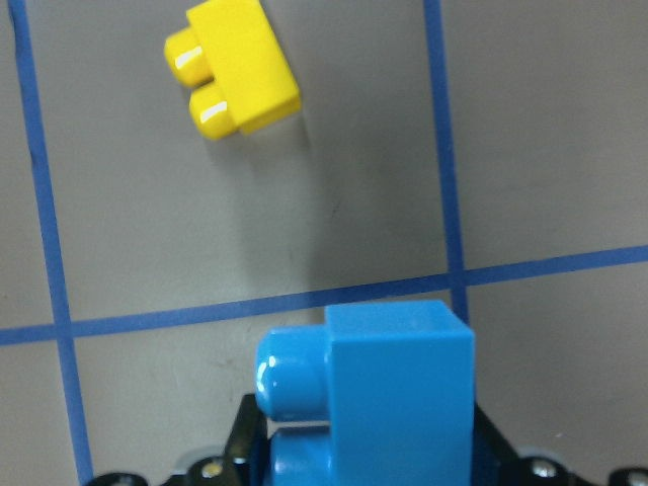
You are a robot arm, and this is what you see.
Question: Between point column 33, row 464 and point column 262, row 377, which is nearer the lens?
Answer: point column 262, row 377

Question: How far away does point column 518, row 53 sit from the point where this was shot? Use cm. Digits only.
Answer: 28.8

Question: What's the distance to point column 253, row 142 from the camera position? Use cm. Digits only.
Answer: 28.8

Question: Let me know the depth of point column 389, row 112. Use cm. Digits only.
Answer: 28.9

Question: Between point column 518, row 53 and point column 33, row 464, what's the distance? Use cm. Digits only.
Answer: 39.8

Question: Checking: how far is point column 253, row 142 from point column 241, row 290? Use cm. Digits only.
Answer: 9.2

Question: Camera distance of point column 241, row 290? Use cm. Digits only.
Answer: 29.6

